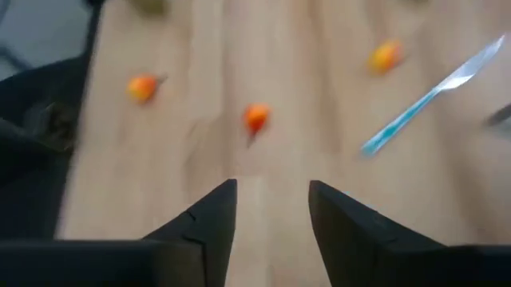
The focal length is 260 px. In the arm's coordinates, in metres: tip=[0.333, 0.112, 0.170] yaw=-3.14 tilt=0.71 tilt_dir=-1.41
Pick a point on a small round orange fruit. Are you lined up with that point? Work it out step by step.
Small round orange fruit: pixel (142, 86)
Going straight down, the gripper lands at: (286, 217)
Gap right in the picture ≈ -0.176 m
Gap up in the picture ≈ 0.161 m
Picture right, in the arm's axes = (cos(yaw), sin(yaw)) = (cos(-3.14), sin(-3.14)) = (-1.000, -0.002)
Picture up, in the arm's axes = (-sin(yaw), cos(yaw)) = (0.002, -1.000)
Move = gap right × picture right + gap up × picture up = -0.176 × (-1.000, -0.002) + 0.161 × (0.002, -1.000) = (0.176, -0.161) m
Goal = tip + move = (0.333, 0.112) + (0.176, -0.161) = (0.509, -0.049) m
Length of the move = √(0.176² + (-0.161)²) = 0.239 m
Lined up (within 0.02 m)? 0.239 ≥ 0.02, so no
